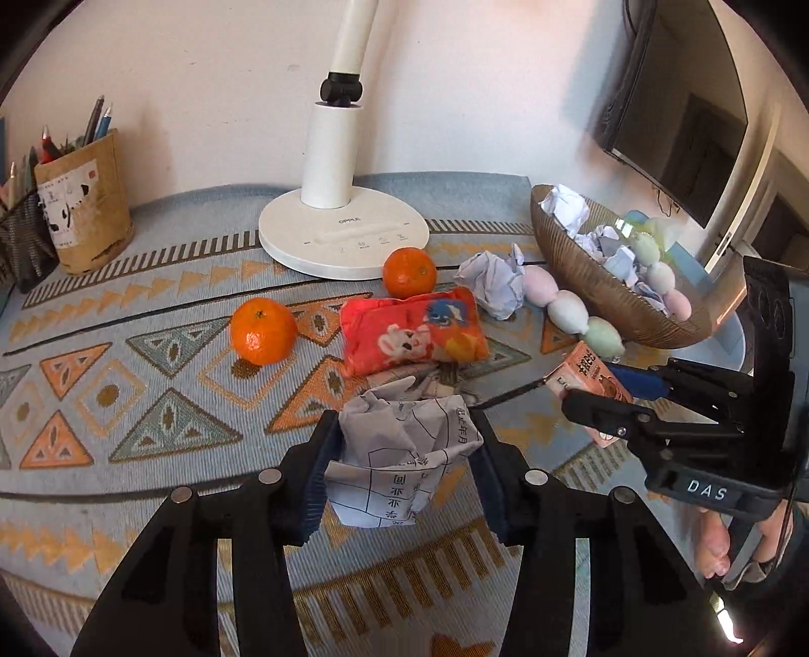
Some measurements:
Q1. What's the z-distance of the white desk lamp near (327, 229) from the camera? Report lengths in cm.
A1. The range from the camera to the white desk lamp near (327, 229) is 24.7 centimetres.

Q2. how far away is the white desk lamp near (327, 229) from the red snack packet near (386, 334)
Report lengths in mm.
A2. The Euclidean distance from the red snack packet near (386, 334) to the white desk lamp near (327, 229) measures 131 millimetres.

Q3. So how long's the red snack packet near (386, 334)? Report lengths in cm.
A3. The span of the red snack packet near (386, 334) along its longest direction is 7.9 centimetres.

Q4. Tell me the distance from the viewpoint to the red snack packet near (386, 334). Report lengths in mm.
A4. Along the camera's viewing axis, the red snack packet near (386, 334) is 169 millimetres out.

